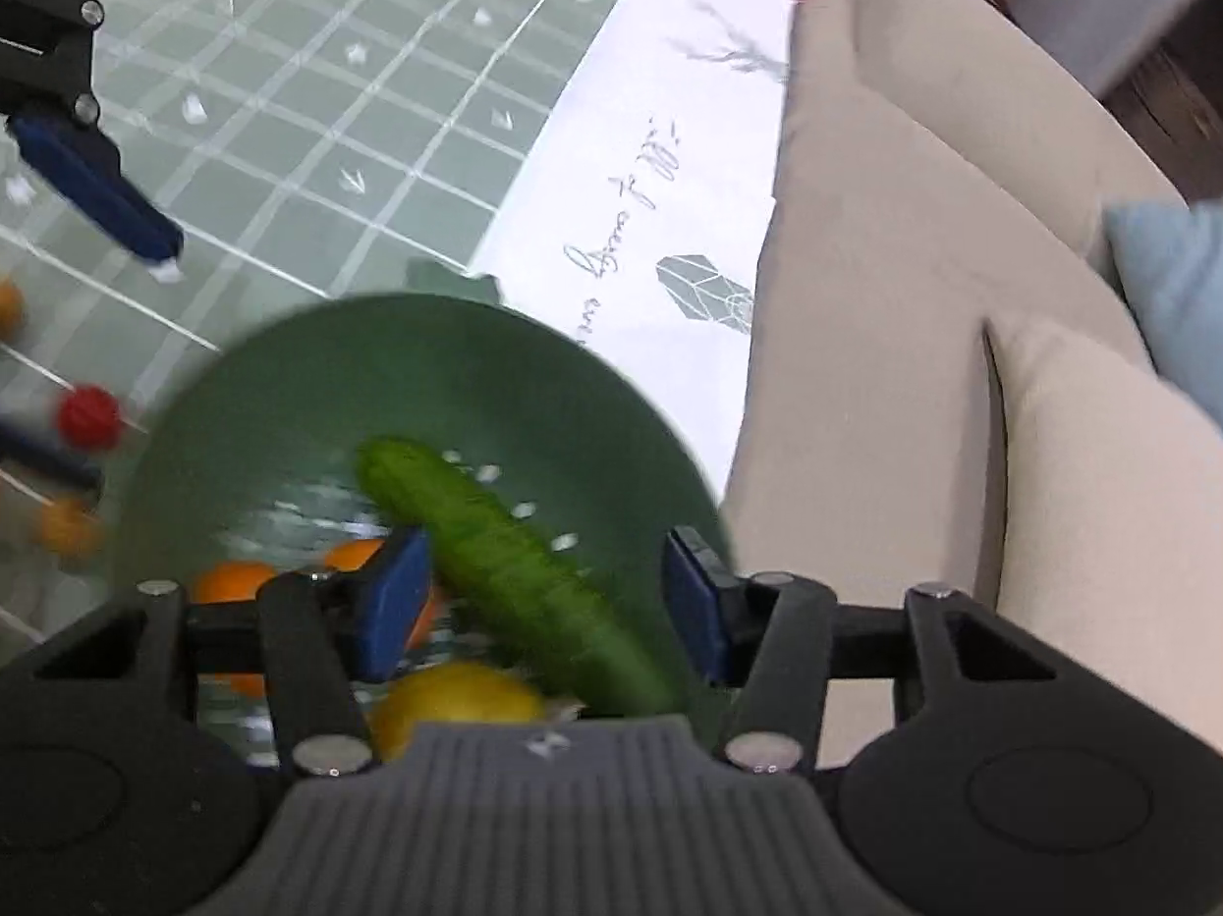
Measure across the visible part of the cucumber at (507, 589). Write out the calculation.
Physical span ≈ 3.3 cm
Opposite edges: (479, 618), (548, 549)
Apparent span = √((548 − 479)² + (618 − 549)²) = 98 px
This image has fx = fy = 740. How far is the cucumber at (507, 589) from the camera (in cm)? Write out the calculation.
Distance = focal length × physical span ÷ apparent span = 740 × 3.3 ÷ 98 = 24.9 cm
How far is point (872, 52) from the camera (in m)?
0.687
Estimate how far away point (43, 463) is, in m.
0.145
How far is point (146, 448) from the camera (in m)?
0.190
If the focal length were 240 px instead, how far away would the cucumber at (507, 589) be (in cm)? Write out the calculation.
Distance = focal length × physical span ÷ apparent span = 240 × 3.3 ÷ 98 = 8.1 cm
